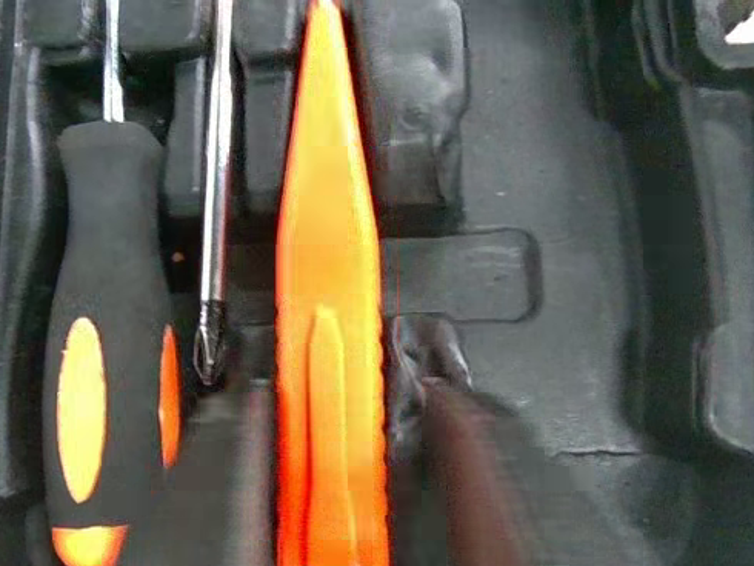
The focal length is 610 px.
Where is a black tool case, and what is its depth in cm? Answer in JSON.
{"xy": [580, 156], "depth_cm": 11.8}
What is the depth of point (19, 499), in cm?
10.2
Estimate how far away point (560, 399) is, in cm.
11.4
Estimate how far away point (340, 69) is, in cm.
10.5
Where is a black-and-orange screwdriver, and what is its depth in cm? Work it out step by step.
Pixel: (111, 360)
Edge pixels: (56, 287), (166, 287)
Apparent size = 166 - 56 = 110 px
Actual size ≈ 1.9 cm
Distance from the camera = focal length * actual size / apparent size = 610 * 1.9 / 110 = 10.5 cm
